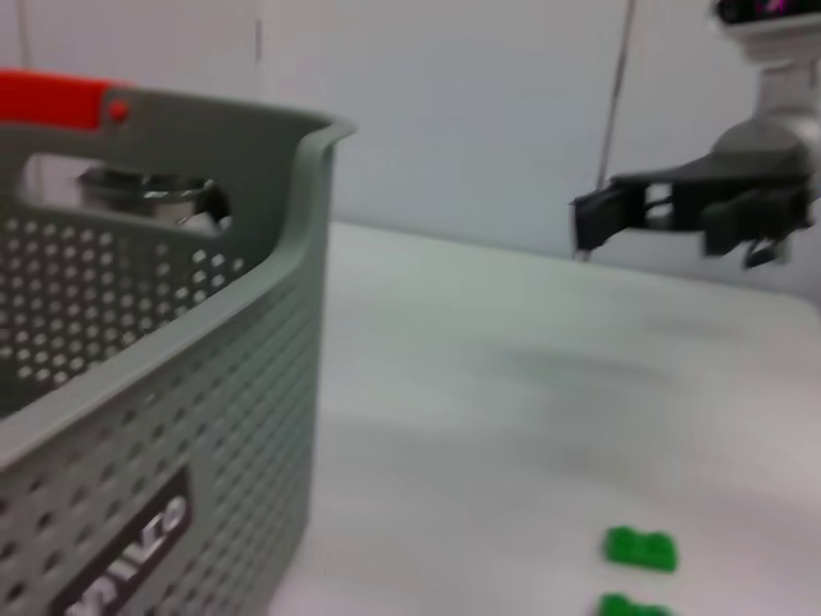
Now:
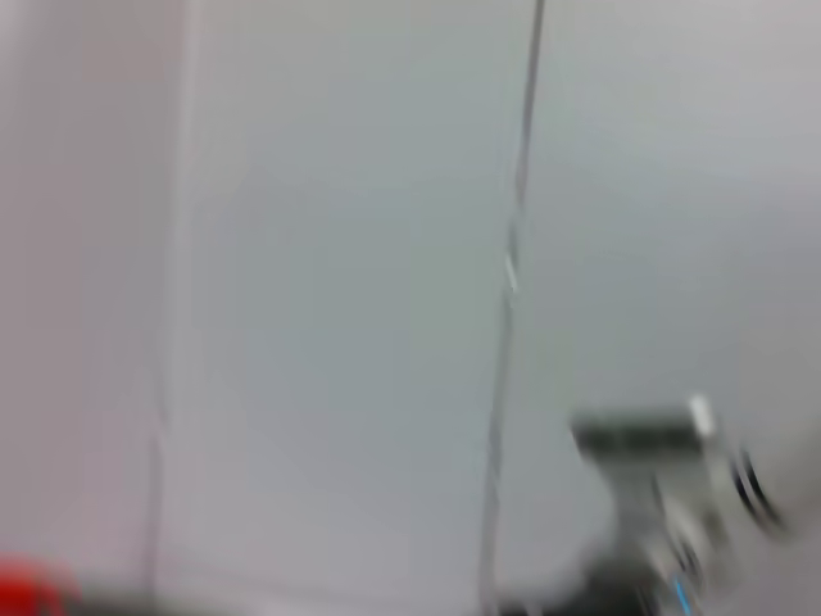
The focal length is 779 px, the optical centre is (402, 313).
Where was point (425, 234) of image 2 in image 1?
out of view
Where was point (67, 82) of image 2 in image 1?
out of view
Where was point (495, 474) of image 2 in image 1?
[620, 96]
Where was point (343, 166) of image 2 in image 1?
out of view
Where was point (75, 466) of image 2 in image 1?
[171, 74]
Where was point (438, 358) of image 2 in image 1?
out of view
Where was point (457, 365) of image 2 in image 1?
out of view
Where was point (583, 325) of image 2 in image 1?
out of view
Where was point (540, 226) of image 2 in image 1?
out of view
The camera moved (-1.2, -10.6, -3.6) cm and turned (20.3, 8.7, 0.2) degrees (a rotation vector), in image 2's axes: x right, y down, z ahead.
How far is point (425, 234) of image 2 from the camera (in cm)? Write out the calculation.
In image 1: out of view, so can't triangulate
Estimated depth ~ 87.3 cm
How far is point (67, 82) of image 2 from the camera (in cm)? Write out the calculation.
In image 1: out of view, so can't triangulate
Estimated depth ~ 66.7 cm
